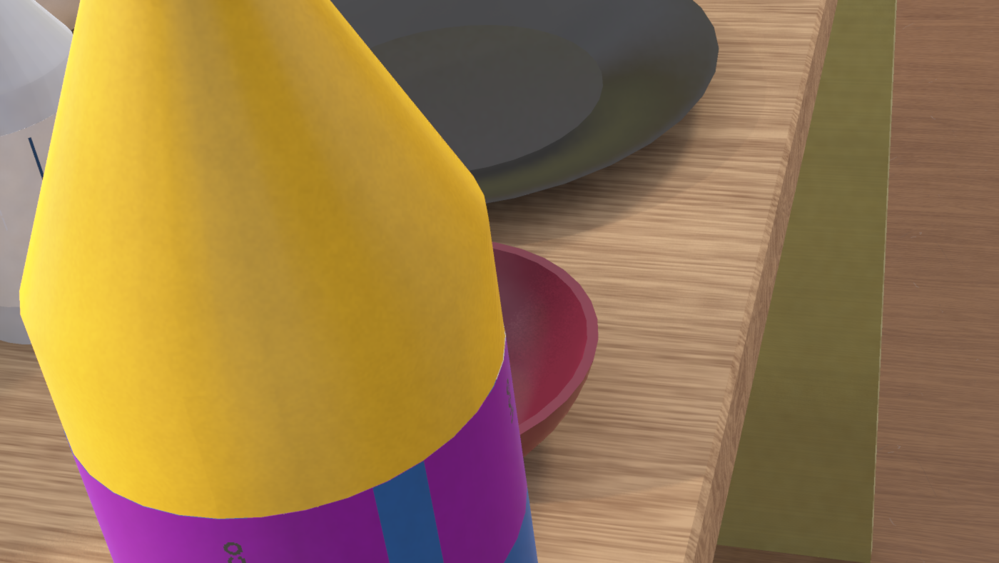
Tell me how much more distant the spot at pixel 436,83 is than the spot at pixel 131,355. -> The spot at pixel 436,83 is farther by 0.385 m.
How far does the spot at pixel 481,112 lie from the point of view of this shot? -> The depth is 0.555 m.
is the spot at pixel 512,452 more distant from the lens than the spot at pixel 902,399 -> no
